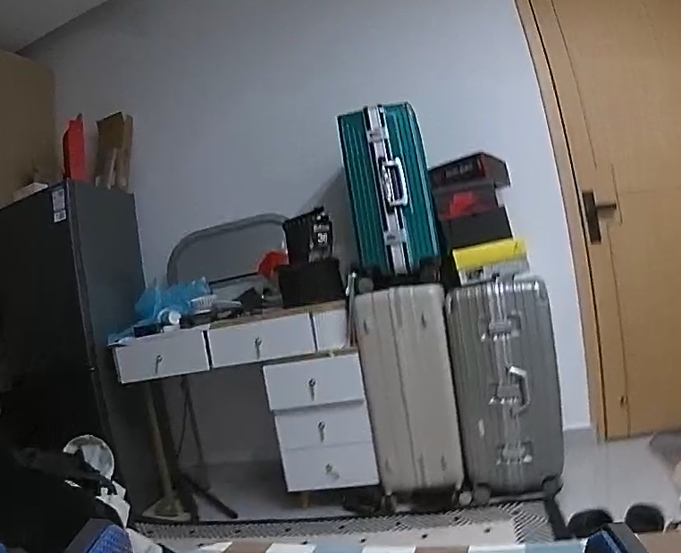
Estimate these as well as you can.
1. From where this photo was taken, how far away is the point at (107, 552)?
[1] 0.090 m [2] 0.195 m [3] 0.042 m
1
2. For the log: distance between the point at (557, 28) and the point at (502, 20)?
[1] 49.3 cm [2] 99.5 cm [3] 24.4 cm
3
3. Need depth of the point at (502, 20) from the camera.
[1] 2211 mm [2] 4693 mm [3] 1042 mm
1
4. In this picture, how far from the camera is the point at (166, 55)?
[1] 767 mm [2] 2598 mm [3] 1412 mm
2
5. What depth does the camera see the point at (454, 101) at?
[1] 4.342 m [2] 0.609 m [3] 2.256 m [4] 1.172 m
3
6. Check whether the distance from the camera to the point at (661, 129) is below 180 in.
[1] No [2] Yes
2
